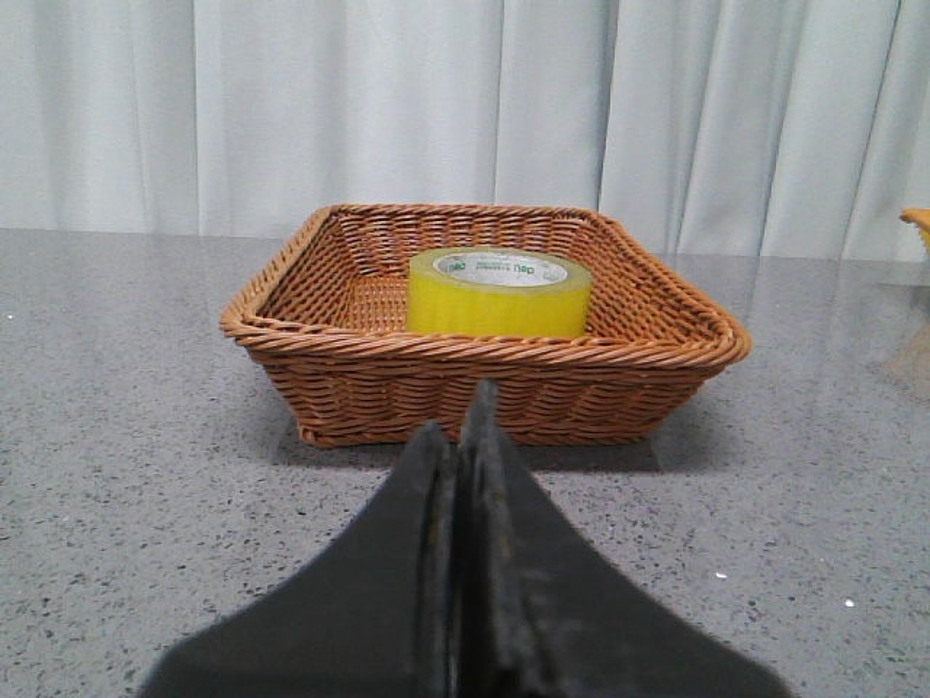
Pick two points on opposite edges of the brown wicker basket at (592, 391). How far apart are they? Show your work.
True size ≈ 23.9 cm
Edges: (221, 326), (735, 321)
Size in the image = sqrt((735 - 221)^2 + (326 - 321)^2) = 514 px
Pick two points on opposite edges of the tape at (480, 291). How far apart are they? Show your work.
True size ≈ 10.5 cm
Edges: (407, 289), (589, 293)
Size in the image = sqrt((589 - 407)^2 + (293 - 289)^2) = 182 px
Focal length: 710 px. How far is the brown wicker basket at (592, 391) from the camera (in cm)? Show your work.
Distance from the camera = focal length * true size / size in the image = 710 * 23.9 / 514 = 33.0 cm
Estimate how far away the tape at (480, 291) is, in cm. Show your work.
Distance from the camera = focal length * true size / size in the image = 710 * 10.5 / 182 = 41.0 cm
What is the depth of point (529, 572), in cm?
7.0
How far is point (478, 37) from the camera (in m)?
0.720
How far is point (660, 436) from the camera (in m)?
0.374
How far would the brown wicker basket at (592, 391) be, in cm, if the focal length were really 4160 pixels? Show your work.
Distance from the camera = focal length * true size / size in the image = 4160 * 23.9 / 514 = 193.4 cm
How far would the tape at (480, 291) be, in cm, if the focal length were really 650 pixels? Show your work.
Distance from the camera = focal length * true size / size in the image = 650 * 10.5 / 182 = 37.5 cm
